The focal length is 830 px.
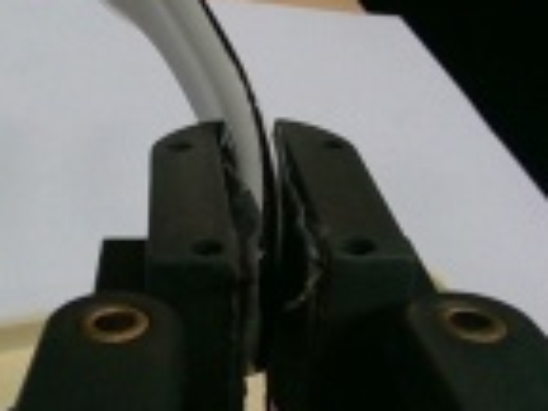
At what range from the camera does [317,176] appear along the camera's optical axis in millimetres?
97

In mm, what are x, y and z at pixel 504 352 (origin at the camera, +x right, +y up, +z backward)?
(19, -12, -72)

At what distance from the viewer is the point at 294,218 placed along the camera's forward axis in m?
0.094

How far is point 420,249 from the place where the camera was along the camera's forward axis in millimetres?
487

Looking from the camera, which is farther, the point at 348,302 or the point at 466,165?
the point at 466,165

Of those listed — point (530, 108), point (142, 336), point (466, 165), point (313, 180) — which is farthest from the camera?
point (530, 108)

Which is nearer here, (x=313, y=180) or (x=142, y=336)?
(x=142, y=336)

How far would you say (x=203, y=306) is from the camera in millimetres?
79

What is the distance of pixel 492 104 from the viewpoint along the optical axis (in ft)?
3.603

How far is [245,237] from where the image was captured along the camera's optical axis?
3.58 inches

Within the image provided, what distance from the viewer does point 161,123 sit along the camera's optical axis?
428 millimetres

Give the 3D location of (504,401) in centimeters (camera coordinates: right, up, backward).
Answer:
(1.7, -1.5, -6.6)

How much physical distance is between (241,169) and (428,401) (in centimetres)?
4.1

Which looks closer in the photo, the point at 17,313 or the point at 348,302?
the point at 348,302

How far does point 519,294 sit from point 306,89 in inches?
6.99

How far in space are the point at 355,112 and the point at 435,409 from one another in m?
0.484

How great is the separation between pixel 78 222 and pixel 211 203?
0.906 feet

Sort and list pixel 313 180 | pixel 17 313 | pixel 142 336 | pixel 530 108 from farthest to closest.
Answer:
pixel 530 108 > pixel 17 313 > pixel 313 180 > pixel 142 336

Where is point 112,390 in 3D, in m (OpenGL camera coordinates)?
(-0.013, -0.014, -0.063)

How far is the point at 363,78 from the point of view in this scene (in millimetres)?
582

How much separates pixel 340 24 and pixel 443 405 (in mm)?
568

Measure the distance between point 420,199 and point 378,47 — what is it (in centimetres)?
15.2

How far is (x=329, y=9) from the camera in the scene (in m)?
0.660
